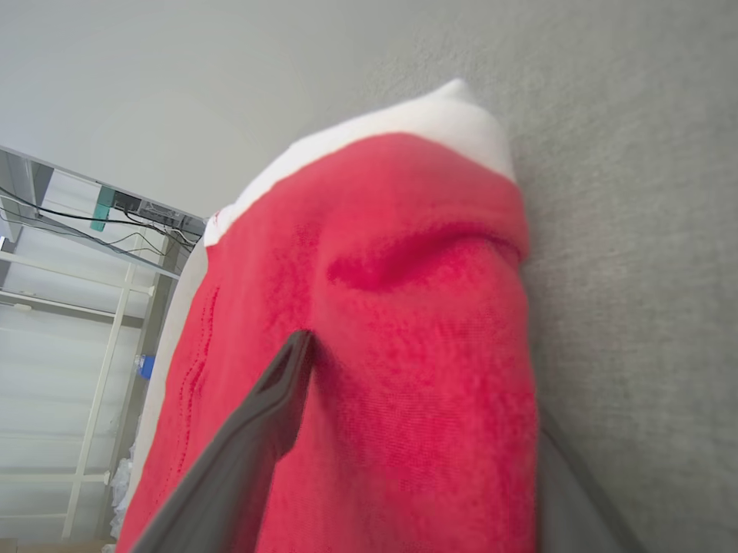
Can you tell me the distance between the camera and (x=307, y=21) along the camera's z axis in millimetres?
519

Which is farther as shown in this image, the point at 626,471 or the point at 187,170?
the point at 187,170

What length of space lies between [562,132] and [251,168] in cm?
86.7

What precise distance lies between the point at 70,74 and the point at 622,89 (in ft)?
2.82

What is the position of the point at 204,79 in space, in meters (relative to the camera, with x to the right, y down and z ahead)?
(-0.263, -0.316, 0.642)

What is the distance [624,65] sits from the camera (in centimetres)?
8.3

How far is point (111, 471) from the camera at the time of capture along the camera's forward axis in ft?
5.27

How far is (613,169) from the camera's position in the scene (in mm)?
77

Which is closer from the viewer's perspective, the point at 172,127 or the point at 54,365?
the point at 172,127

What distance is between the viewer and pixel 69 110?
74.5cm

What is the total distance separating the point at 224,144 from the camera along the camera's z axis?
0.81 m

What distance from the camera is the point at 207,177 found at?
92.9 centimetres

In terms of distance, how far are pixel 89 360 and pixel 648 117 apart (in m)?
2.09

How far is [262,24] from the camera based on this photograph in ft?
1.75

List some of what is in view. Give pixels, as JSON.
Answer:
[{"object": "garment", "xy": [394, 323]}]

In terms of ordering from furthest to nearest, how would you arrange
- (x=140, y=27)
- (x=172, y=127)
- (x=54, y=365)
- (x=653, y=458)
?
1. (x=54, y=365)
2. (x=172, y=127)
3. (x=140, y=27)
4. (x=653, y=458)

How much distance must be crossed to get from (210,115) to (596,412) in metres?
0.80

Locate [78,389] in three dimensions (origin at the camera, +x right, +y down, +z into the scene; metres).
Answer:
(-1.255, 0.486, 1.628)
